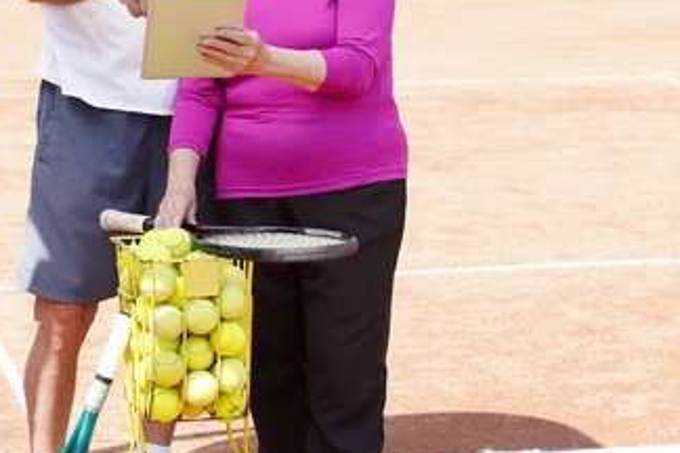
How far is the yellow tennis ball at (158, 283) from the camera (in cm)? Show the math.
Endpoints: (157, 263), (157, 304)
Real size ≈ 8.2 cm
Apparent size = 304 - 263 = 41 px
Focal length ≈ 3830 px
Distance from the camera = focal length * real size / apparent size = 3830 * 8.2 / 41 = 766.0 cm
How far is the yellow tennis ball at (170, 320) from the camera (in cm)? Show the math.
Endpoints: (168, 304), (169, 340)
Real size ≈ 7.2 cm
Apparent size = sqrt((169 - 168)^2 + (340 - 304)^2) = 36 px
Distance from the camera = focal length * real size / apparent size = 3830 * 7.2 / 36 = 766.0 cm
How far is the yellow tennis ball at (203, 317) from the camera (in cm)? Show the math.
Endpoints: (201, 298), (201, 336)
Real size ≈ 7.5 cm
Apparent size = 336 - 298 = 38 px
Distance from the camera = focal length * real size / apparent size = 3830 * 7.5 / 38 = 755.9 cm
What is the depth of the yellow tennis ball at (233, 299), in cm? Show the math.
Endpoints: (232, 282), (232, 321)
Real size ≈ 7.8 cm
Apparent size = 321 - 282 = 39 px
Distance from the camera = focal length * real size / apparent size = 3830 * 7.8 / 39 = 766.0 cm
